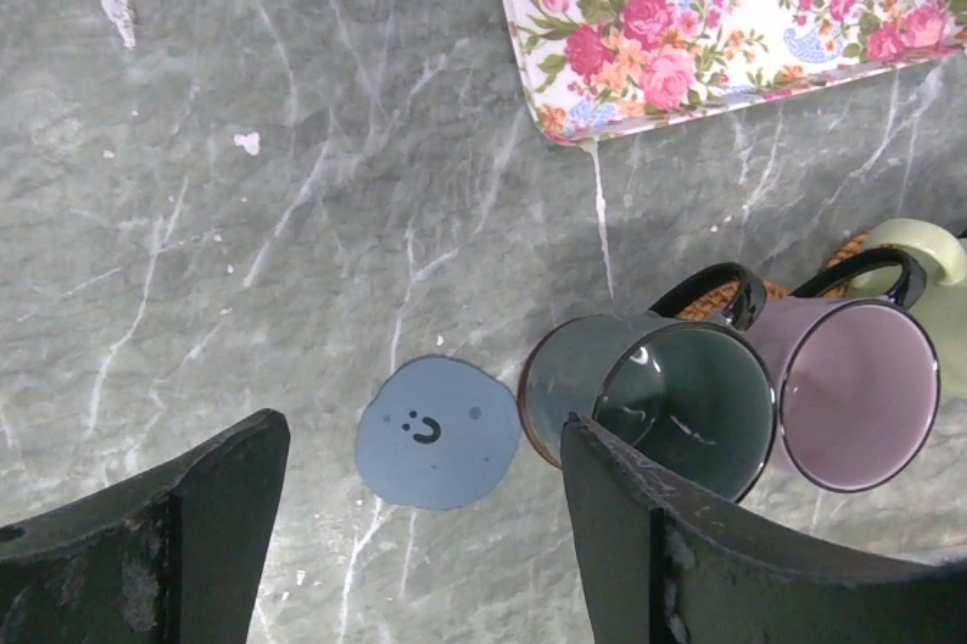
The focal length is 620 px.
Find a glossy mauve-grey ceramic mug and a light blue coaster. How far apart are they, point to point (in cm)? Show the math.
Glossy mauve-grey ceramic mug: at (844, 348), depth ≈ 32.8 cm
Light blue coaster: at (437, 437), depth ≈ 33.3 cm
Gap across the image ≈ 22.2 cm
Depth gap = 33.3 - 32.8 = 0.5 cm
Straight-line distance = √(gap across the image² + depth gap²) = √(22.2² + 0.5²) = 22.2 cm
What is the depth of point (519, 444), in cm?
34.5
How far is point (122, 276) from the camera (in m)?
0.294
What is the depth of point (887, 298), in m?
0.289
